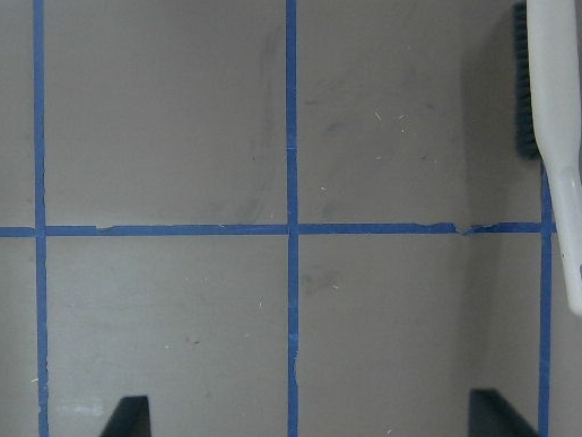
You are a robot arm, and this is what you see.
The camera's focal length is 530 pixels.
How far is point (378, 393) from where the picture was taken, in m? 0.504 m.
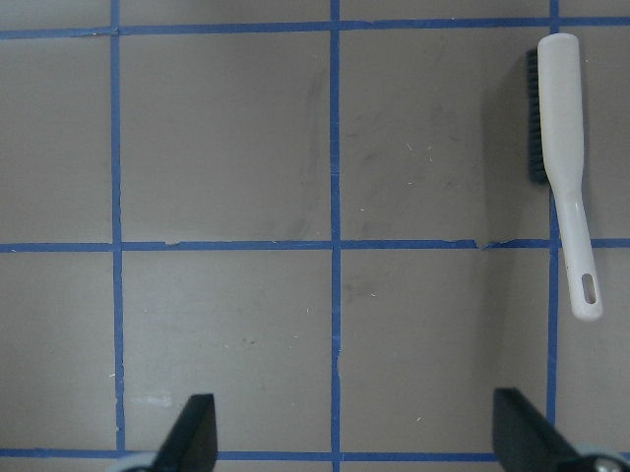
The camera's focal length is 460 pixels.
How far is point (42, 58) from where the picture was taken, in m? 0.503 m.
